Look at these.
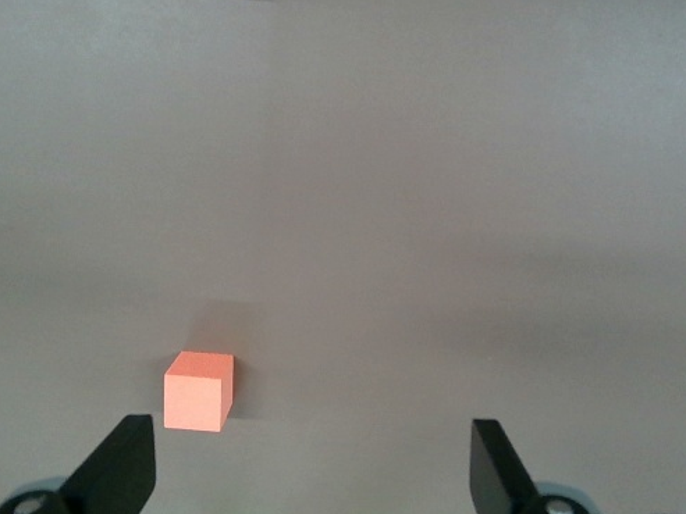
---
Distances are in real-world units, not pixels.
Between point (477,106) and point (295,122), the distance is 18.9 centimetres.
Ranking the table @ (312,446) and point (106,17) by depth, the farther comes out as the table @ (312,446).
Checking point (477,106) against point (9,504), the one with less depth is point (9,504).
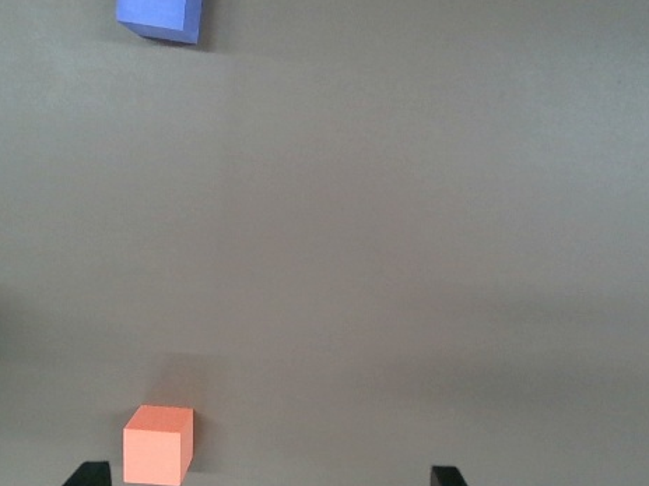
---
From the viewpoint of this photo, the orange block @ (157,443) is 54.5 centimetres away.
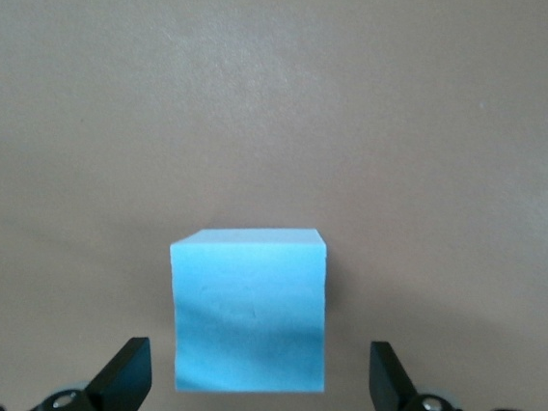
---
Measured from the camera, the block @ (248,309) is 14.5 centimetres away.
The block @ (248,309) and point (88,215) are 11.6 centimetres apart.
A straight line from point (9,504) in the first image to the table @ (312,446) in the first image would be 57.5 centimetres long.
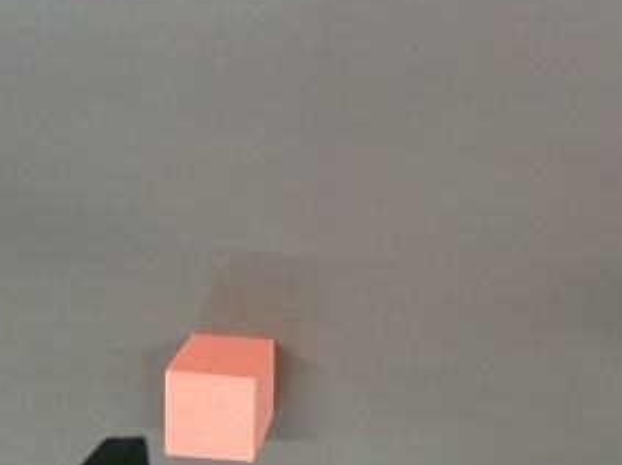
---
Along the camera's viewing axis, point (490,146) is 56.7 centimetres out.
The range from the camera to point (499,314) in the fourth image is 60.5 centimetres.
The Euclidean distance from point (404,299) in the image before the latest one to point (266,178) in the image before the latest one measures 10.1 centimetres.
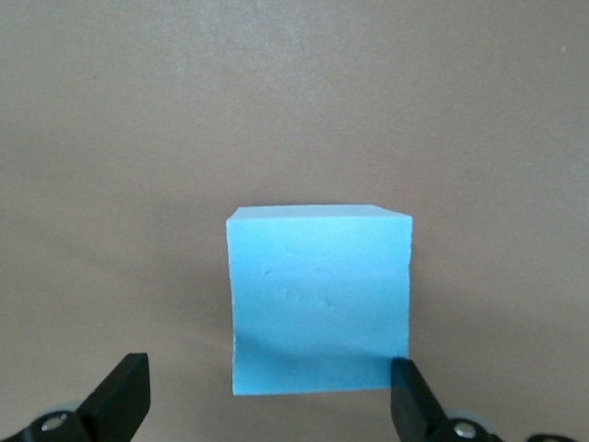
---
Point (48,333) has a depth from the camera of 20.7 centimetres.
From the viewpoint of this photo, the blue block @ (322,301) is 14.0 centimetres away.
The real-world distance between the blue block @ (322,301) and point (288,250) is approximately 2.1 centimetres.
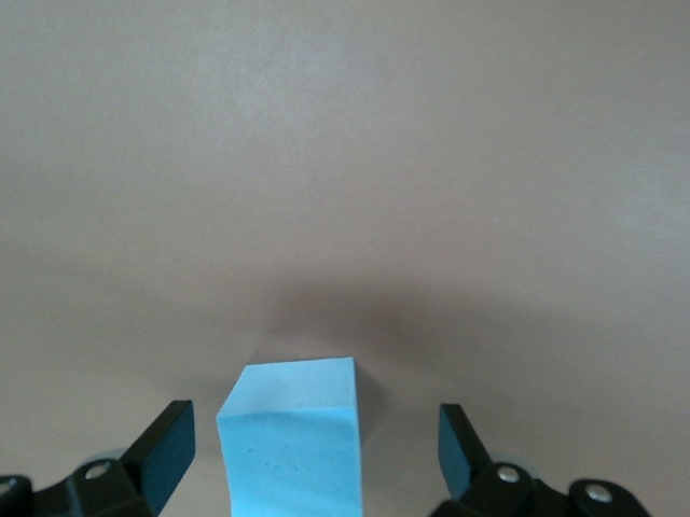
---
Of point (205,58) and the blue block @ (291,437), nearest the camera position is the blue block @ (291,437).
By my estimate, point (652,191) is 22.3 centimetres from the camera.
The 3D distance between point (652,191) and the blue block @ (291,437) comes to 22.5 centimetres.
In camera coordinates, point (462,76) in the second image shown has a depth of 55.2 centimetres.
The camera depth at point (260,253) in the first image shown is 59.1 centimetres.
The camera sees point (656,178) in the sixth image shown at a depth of 22.2 centimetres.
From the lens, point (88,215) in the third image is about 20.7 centimetres away.
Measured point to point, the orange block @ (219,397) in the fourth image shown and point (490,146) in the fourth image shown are 24.5 centimetres apart.
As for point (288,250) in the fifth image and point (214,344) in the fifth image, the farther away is point (214,344) in the fifth image.
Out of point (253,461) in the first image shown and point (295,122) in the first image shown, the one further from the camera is point (253,461) in the first image shown.
